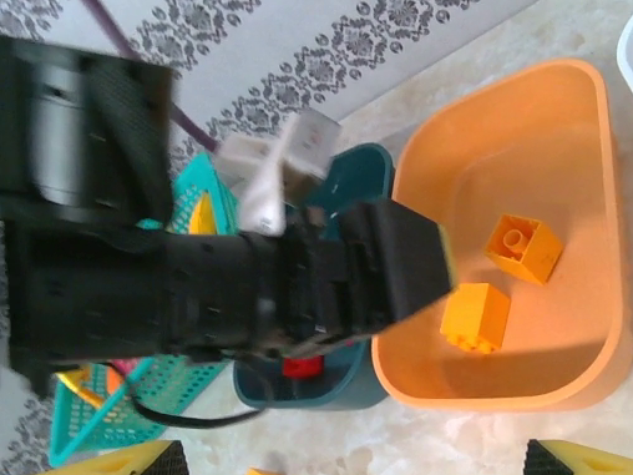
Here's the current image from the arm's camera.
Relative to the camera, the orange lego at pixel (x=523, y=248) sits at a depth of 32.4 centimeters.
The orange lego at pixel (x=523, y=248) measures 4.6 centimeters across.
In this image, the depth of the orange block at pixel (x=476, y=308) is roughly 33.6 centimeters.
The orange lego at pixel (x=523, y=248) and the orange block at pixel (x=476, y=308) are 5.1 centimeters apart.
